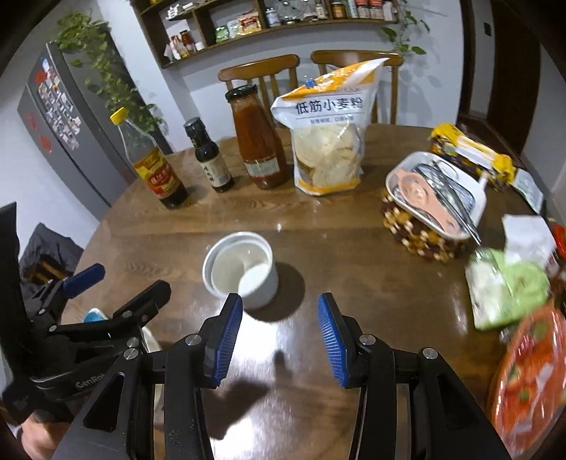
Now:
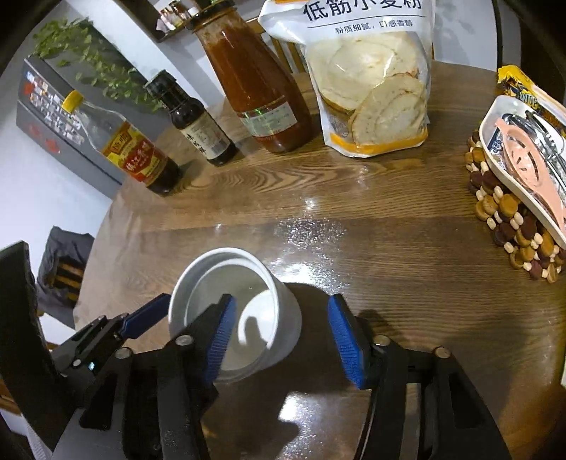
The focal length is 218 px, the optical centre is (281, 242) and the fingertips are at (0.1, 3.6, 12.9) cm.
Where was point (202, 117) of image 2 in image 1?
[217, 156]
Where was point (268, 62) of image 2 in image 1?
[268, 130]
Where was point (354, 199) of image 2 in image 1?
[310, 218]
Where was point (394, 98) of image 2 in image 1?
[336, 161]
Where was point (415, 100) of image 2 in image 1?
[349, 162]
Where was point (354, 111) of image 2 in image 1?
[314, 168]
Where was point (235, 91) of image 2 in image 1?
[246, 145]
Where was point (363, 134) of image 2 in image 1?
[317, 181]
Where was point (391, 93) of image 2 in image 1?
[335, 158]
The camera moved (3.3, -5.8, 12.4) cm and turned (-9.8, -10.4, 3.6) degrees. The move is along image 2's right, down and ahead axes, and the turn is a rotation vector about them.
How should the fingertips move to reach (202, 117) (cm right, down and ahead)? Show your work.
In image 1: (217, 156)
Lens distortion: too large to triangulate
Estimated depth ≈ 22.1 cm
Right of the camera ≈ -9.5 cm
Down from the camera ≈ -15.2 cm
Offset = (right, down, depth) - fingertips = (-9.5, -15.2, 22.1) - (0.1, 3.6, 12.9) = (-9.6, -18.8, 9.2) cm
Between the fingers? no
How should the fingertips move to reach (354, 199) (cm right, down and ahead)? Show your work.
In image 1: (310, 218)
Lens distortion: too large to triangulate
Estimated depth ≈ 18.3 cm
Right of the camera ≈ 6.5 cm
Down from the camera ≈ -3.8 cm
Offset = (right, down, depth) - fingertips = (6.5, -3.8, 18.3) - (0.1, 3.6, 12.9) = (6.4, -7.4, 5.4) cm
Between the fingers? no
